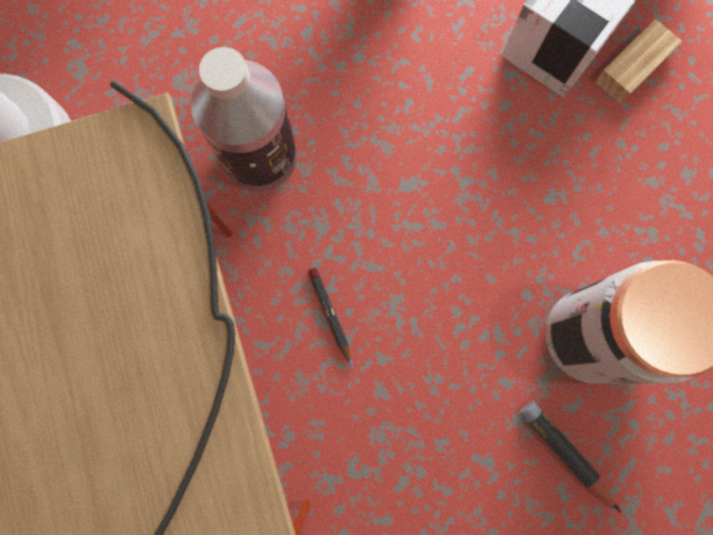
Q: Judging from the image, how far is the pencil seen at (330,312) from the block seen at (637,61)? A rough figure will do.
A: Around 35 centimeters
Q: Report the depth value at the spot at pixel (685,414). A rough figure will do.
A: Around 49 centimeters
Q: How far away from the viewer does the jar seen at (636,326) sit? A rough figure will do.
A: Around 37 centimeters
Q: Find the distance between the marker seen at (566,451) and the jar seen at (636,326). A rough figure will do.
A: Around 15 centimeters
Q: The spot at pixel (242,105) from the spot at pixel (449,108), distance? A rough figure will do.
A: Around 21 centimeters
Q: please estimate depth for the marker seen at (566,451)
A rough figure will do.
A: Around 48 centimeters
